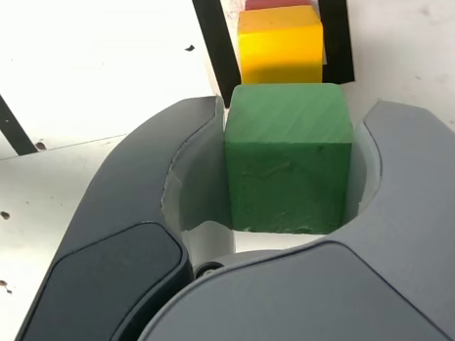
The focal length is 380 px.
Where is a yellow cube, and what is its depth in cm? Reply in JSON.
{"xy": [280, 38], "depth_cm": 17.9}
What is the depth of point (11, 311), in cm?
46.8
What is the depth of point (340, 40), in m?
0.26
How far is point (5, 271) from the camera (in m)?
0.42
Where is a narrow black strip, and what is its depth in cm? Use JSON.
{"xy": [15, 128], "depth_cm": 31.7}
